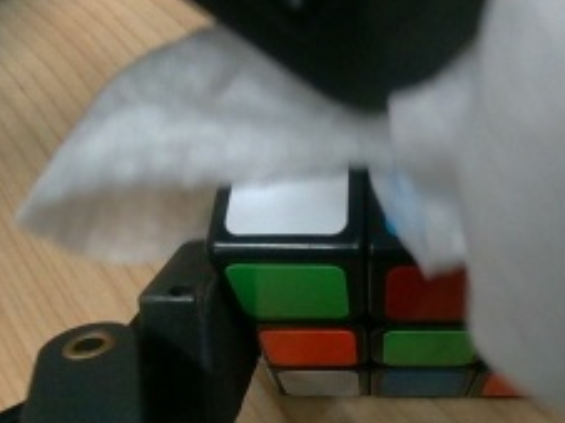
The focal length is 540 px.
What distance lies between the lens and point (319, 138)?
0.070m

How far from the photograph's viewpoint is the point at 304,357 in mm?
84

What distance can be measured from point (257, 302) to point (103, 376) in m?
0.020

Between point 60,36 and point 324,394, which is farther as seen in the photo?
point 60,36

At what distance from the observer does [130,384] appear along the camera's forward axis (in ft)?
0.203

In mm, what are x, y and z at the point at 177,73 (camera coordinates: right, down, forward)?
(-13, -18, 74)

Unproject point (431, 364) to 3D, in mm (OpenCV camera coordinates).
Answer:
(24, 24, 83)

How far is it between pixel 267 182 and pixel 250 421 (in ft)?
0.189

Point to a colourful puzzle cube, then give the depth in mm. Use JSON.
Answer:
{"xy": [319, 294], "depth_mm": 71}

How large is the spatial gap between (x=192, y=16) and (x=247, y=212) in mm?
137

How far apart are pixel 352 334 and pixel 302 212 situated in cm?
2.2

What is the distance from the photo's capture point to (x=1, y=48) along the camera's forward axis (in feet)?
0.614

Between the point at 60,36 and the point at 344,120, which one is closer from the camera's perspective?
the point at 344,120

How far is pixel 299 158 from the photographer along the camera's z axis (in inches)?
2.67

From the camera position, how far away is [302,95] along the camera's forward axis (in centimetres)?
7.1

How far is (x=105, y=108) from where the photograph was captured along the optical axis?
0.078 meters

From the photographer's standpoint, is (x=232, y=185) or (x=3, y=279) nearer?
(x=232, y=185)

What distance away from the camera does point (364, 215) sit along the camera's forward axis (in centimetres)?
6.6
